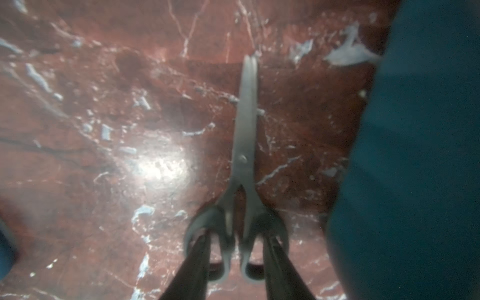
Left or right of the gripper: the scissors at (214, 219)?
It's left for the scissors at (214, 219).
